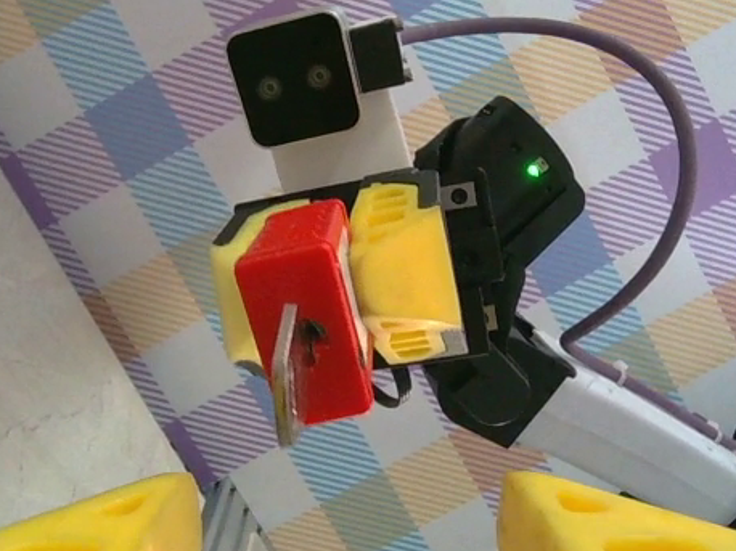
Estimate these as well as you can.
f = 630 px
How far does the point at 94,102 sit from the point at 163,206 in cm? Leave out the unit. 13.6
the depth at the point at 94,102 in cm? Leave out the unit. 67.9
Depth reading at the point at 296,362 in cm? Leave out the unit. 12.0
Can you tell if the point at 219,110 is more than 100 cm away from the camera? no
